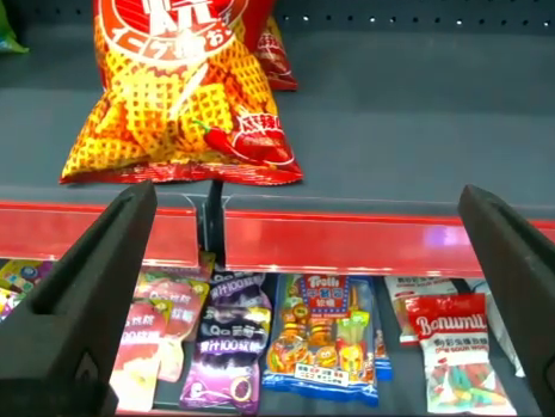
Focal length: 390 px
<question>Is point column 22, row 313 more remote from the camera than point column 230, row 296? Reply YES or NO.</question>
<answer>NO</answer>
<question>Tell me the distance from the camera to point column 492, row 209.</question>
<answer>about 112 millimetres</answer>
<question>Work out how far point column 253, row 249 is from the camera's viewpoint.</question>
<answer>about 243 millimetres</answer>
<question>What is the true 3D distance from point column 281, row 110 to point column 492, row 209?</question>
<answer>about 245 millimetres</answer>
<question>Find the distance between point column 281, row 110 and the camera.</question>
<answer>about 335 millimetres</answer>
<question>More than 1000 millimetres between the camera and point column 337, row 365? Reply YES or NO.</question>
<answer>NO</answer>
